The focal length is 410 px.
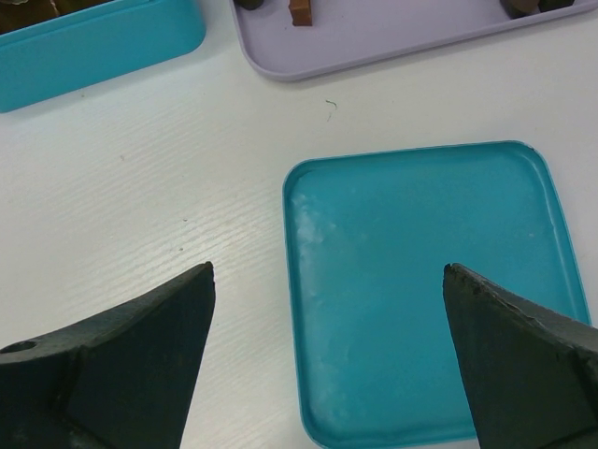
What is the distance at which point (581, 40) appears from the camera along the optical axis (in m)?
0.299

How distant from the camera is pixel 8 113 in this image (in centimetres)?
32.4

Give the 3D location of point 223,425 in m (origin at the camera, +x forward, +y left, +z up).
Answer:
(0.253, 0.046, -0.124)

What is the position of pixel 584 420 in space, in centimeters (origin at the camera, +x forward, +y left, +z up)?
(6.3, -4.7, -3.3)

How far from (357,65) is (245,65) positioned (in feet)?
0.286

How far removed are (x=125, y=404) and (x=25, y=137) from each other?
0.992 feet

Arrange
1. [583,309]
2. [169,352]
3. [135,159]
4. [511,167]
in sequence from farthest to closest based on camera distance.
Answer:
[135,159], [511,167], [583,309], [169,352]

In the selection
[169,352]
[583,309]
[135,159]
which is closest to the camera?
[169,352]

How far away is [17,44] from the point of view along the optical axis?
272 millimetres

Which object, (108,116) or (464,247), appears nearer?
(464,247)

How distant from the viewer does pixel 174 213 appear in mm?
292

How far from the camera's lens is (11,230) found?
0.299m

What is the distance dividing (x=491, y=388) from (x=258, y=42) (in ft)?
0.977

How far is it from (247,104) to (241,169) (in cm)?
5.3

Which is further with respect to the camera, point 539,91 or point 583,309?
point 539,91

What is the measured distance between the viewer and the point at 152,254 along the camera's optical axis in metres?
0.285

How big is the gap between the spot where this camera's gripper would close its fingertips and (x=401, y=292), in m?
0.129

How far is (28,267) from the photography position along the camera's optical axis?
0.291m

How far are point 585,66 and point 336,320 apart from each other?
272mm

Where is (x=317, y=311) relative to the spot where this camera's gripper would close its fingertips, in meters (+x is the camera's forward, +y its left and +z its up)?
(0.114, -0.002, -0.039)

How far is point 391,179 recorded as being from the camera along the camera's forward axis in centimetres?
28.1

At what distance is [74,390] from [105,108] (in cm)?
29.4

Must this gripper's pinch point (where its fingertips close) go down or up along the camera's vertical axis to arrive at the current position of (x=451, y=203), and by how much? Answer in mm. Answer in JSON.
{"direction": "up", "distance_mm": 32}

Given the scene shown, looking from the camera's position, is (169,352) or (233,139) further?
(233,139)

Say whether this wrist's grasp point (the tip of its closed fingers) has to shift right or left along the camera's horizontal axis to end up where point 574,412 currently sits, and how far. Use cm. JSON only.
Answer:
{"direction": "right", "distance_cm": 3.7}

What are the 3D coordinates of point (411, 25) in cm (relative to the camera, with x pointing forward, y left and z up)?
(31.2, -8.9, 15.7)

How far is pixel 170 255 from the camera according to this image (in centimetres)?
28.4
